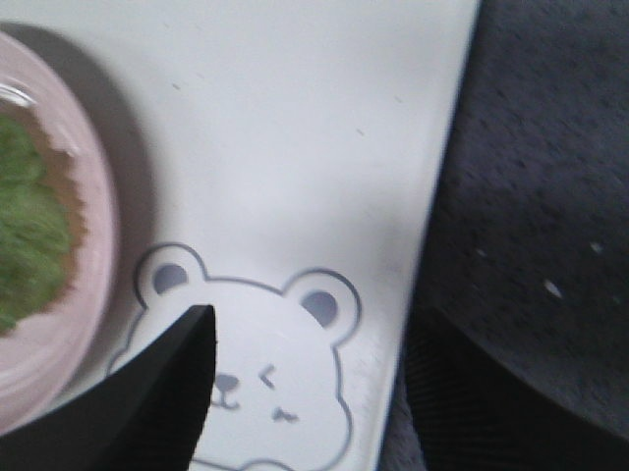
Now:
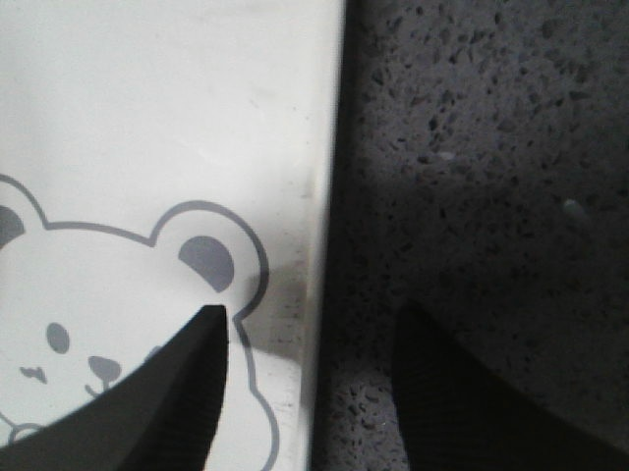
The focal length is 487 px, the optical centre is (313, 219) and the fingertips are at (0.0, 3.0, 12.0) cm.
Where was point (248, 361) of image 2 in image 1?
[337, 377]
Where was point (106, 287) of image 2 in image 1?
[243, 325]
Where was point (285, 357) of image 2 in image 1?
[366, 375]
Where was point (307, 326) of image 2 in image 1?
[383, 353]
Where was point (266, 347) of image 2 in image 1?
[353, 368]
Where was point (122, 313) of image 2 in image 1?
[251, 343]
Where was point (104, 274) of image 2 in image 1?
[243, 315]
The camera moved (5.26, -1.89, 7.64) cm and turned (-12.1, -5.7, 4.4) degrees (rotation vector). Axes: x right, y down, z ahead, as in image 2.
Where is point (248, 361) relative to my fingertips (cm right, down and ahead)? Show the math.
In image 1: (337, 377)
Lens distortion: small
Corrected for the turn = (337, 377) rotated by (12.1, 5.7, -4.4) degrees = (392, 266)
Shift in x = 392 - 248 = 144 px
Pixels from centre = 392 - 313 = 79 px
Depth = (focal length * move right - pixels from centre * move ahead) / shift = (487 * 5.26 - 79 * 7.64) / 144 = (2561.62 - 603.56) / 144 = 1958.06 / 144 = 13.6 cm
Right of the camera = (x - centre x) * depth / focal length = (248 - 313) * 13.6 / 487 = -1.8 cm
Down from the camera = (y - centre y) * depth / focal length = (361 - 219) * 13.6 / 487 = 4.0 cm
From the fingertips = (right, down, depth) - fingertips = (-1.8, 4.0, 13.6) - (0.0, 3.0, 12.0) = (-1.8, 1.0, 1.6) cm
Between the fingers? maybe
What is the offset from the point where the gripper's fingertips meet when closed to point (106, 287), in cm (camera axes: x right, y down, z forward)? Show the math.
In image 1: (243, 325)
Lens distortion: small
Corrected for the turn = (243, 325) rotated by (12.1, 5.7, -4.4) degrees = (297, 223)
Shift in x = 297 - 106 = 191 px
Pixels from centre = 297 - 313 = -16 px
Depth = (focal length * move right - pixels from centre * move ahead) / shift = (487 * 5.26 - (-16) * 7.64) / 191 = (2561.62 - (-122.24)) / 191 = 2683.86 / 191 = 14.1 cm
Right of the camera = (x - centre x) * depth / focal length = (106 - 313) * 14.1 / 487 = -6.0 cm
Down from the camera = (y - centre y) * depth / focal length = (287 - 219) * 14.1 / 487 = 2.0 cm
From the fingertips = (right, down, depth) - fingertips = (-6.0, 2.0, 14.1) - (0.0, 3.0, 12.0) = (-6.0, -1.0, 2.1) cm
Between the fingers? no
